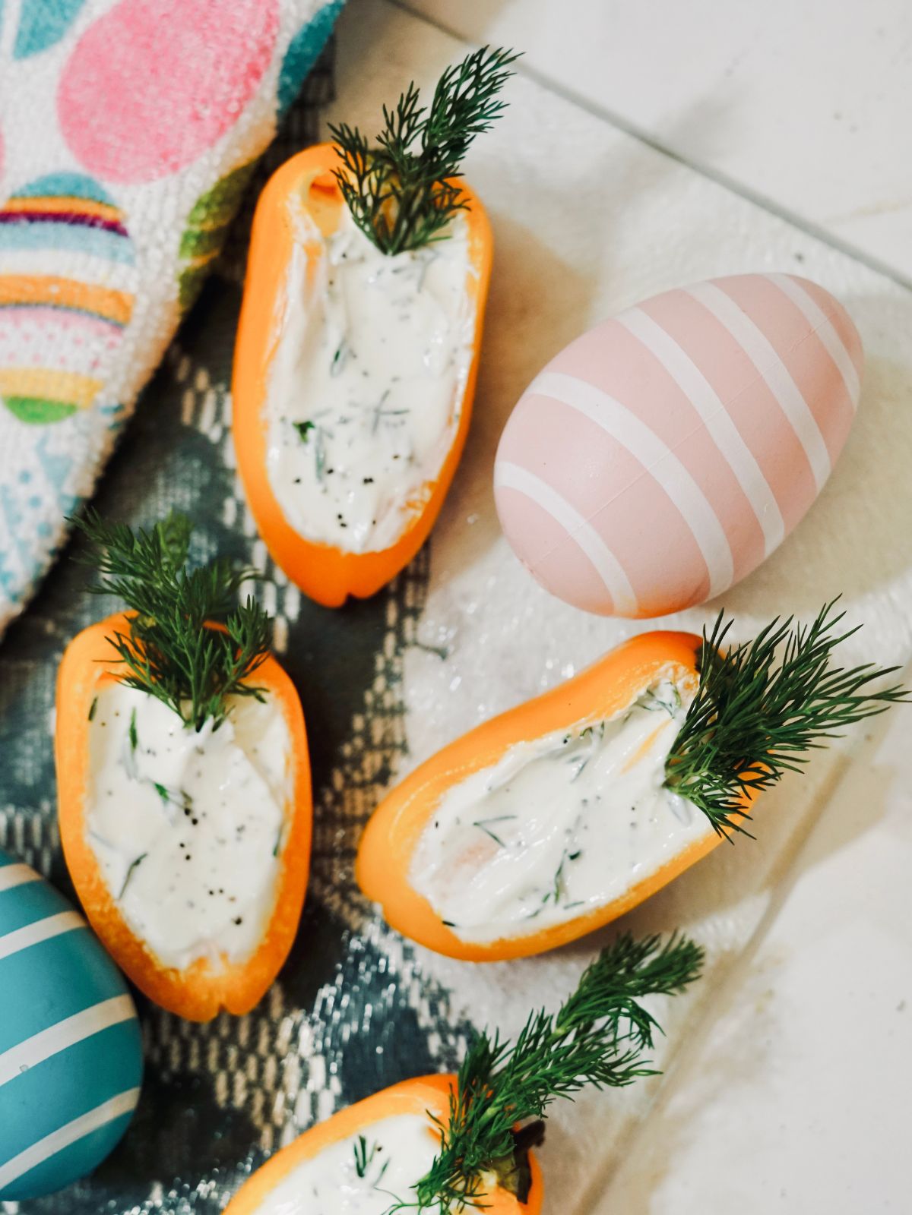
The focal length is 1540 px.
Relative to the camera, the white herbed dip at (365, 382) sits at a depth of 0.227 m.
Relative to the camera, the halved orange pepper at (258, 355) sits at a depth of 0.225 m.
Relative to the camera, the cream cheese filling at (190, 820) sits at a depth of 0.221 m.
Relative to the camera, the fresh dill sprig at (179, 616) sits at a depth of 0.216 m.
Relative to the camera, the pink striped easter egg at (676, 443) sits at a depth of 0.205 m.
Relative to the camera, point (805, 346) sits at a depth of 0.207 m.
